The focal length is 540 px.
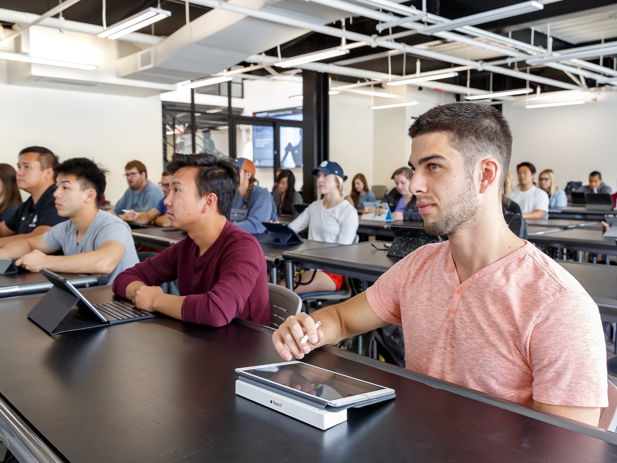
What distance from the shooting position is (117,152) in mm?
9515

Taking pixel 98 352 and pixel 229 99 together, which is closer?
pixel 98 352

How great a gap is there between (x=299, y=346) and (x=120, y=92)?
30.3 ft

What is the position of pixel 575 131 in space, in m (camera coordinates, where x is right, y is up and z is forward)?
(6.51, 2.44, 12.99)

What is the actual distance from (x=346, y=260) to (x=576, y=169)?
39.1 feet

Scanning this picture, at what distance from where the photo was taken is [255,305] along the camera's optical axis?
185cm

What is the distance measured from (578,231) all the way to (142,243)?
142 inches

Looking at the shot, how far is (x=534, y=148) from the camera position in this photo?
45.2 feet

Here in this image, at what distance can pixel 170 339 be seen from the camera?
58.3 inches

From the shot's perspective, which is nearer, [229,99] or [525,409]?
[525,409]

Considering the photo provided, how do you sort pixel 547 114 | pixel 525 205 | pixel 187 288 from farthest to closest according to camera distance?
pixel 547 114 > pixel 525 205 > pixel 187 288

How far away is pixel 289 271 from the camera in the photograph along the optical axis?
3.29 m

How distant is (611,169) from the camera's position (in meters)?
12.3

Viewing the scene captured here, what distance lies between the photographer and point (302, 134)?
9.87 meters

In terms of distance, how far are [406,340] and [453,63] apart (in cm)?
983

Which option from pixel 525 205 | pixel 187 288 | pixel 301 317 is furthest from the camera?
pixel 525 205

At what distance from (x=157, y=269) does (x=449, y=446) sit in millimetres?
1546

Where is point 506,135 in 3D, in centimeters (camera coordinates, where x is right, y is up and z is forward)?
(45, 22, 120)

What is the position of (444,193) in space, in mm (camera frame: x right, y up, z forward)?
(297, 82, 1164)

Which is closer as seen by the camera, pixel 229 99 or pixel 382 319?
pixel 382 319

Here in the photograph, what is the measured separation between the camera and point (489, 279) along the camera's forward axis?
1.14 meters

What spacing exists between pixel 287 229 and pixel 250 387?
262cm

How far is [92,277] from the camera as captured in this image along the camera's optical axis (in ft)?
7.70
